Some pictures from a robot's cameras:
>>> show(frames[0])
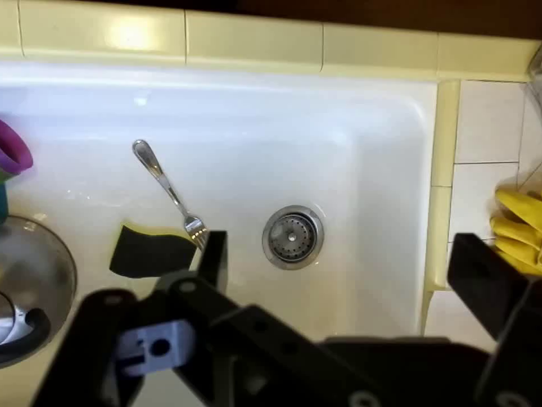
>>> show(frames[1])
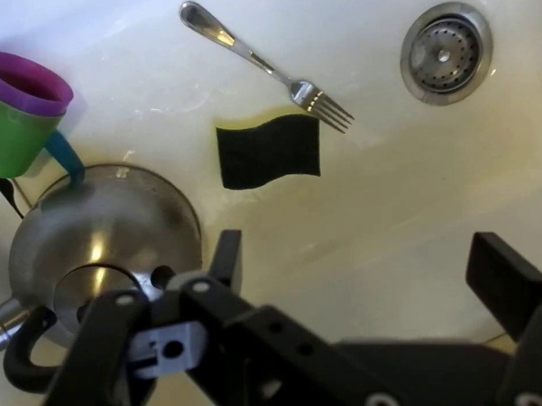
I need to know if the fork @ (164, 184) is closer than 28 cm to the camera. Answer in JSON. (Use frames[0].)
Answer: {"answer": false}
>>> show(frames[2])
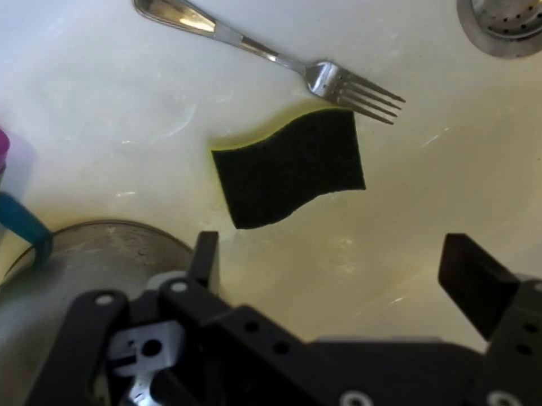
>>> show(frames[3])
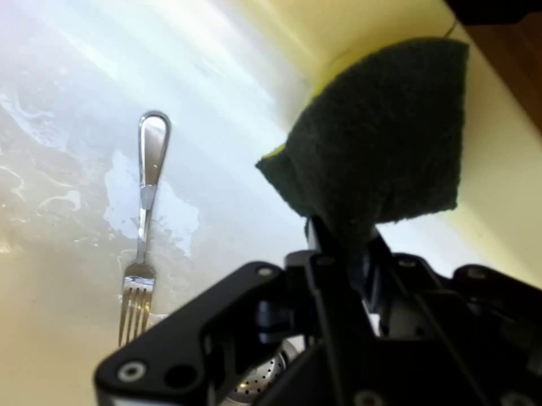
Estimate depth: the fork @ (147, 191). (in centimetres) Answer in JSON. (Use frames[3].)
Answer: {"answer_cm": 34.9}
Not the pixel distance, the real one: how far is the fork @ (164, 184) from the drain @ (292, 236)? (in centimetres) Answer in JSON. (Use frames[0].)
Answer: {"answer_cm": 23.2}
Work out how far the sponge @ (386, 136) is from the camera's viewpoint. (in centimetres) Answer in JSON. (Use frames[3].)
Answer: {"answer_cm": 15.6}
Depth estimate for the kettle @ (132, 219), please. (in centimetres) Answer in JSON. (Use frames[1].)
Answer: {"answer_cm": 40.4}
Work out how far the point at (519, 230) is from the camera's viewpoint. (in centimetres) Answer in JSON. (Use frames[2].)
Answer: {"answer_cm": 40.8}
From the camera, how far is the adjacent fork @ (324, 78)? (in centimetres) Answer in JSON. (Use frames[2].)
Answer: {"answer_cm": 32.8}
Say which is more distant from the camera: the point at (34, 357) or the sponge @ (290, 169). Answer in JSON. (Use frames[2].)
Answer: {"answer": "sponge @ (290, 169)"}
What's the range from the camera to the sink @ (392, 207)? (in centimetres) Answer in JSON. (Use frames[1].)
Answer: {"answer_cm": 54.3}
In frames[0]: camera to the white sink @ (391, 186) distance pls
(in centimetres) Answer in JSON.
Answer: {"answer_cm": 64.9}
